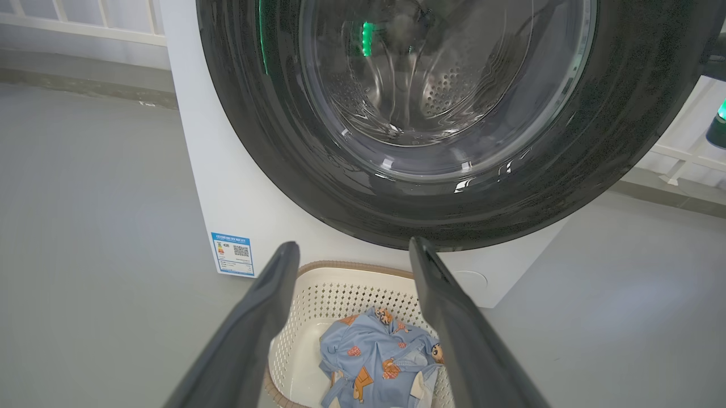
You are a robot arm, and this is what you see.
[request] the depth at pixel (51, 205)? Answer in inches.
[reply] 23.7
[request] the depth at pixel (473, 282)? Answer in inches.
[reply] 20.7
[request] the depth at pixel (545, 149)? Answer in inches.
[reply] 13.1
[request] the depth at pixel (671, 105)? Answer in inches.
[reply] 10.4
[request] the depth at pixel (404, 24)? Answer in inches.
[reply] 12.4
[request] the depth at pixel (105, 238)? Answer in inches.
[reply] 22.3
